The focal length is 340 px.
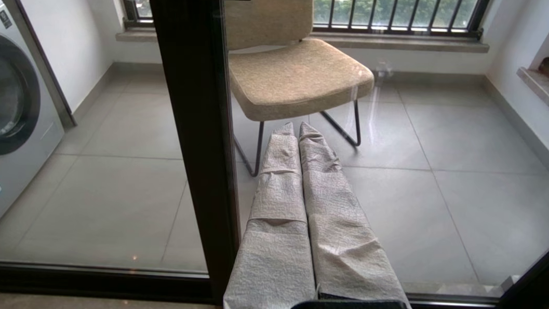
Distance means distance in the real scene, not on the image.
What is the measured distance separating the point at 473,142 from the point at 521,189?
0.929 feet

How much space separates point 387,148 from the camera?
1546 mm

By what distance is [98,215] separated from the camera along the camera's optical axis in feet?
4.243

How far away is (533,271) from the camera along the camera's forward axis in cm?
84.6

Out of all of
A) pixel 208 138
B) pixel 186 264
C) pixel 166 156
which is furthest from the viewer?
pixel 166 156

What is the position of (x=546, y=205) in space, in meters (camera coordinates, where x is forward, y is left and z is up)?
(1.346, -1.072, -0.203)

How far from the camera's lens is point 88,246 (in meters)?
1.199

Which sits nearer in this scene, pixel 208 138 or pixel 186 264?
pixel 208 138

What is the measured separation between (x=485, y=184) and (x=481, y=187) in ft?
0.105

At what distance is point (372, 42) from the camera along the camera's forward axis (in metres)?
1.770

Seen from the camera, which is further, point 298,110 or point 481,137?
point 481,137

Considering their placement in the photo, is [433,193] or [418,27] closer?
[433,193]

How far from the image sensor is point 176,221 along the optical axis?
1.279m

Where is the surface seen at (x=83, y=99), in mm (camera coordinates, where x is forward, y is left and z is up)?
(1704, 964, 273)

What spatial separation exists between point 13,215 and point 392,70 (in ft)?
6.174

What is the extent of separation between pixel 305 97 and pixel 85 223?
949 millimetres

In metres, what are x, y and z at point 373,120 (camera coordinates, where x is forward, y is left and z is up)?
(1.678, -0.490, 0.163)

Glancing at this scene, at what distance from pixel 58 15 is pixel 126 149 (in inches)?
26.45

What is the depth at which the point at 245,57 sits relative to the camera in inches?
58.46

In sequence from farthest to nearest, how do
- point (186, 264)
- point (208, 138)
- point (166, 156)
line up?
point (166, 156), point (186, 264), point (208, 138)

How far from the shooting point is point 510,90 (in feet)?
5.733

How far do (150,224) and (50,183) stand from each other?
514 millimetres

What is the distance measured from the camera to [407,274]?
3.738 ft
